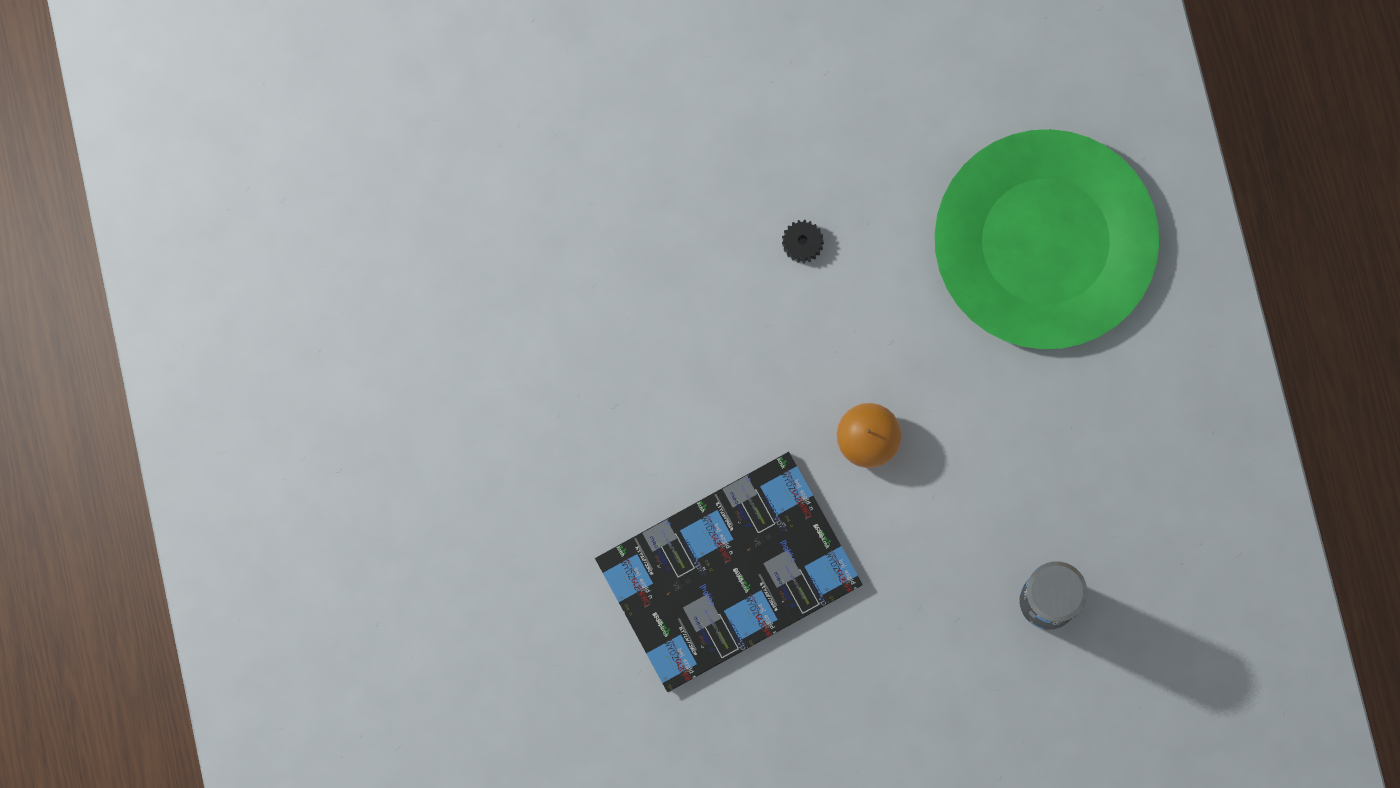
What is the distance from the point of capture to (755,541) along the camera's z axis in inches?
107.88

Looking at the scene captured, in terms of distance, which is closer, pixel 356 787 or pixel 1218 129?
pixel 356 787

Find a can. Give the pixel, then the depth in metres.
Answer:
[1053, 595], 2.598 metres

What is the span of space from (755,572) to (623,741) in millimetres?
197

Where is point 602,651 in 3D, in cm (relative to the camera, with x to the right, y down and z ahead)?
(-9.0, 23.8, 274.9)

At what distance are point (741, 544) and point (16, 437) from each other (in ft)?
3.994

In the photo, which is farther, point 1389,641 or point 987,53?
point 1389,641

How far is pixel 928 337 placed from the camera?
2.770 meters

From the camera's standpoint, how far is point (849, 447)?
2.714 meters

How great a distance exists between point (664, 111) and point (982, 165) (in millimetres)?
305

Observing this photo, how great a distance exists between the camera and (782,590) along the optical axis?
2.733 meters

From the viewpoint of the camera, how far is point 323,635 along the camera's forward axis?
276.5 centimetres

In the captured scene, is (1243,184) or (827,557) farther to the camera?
(1243,184)

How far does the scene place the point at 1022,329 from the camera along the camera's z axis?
2753mm

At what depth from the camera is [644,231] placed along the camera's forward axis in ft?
9.183

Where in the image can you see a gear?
(798, 234)

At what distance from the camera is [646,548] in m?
2.745

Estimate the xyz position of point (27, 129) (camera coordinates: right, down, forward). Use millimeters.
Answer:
(-825, -324, 3643)

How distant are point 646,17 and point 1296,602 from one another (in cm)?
81.8
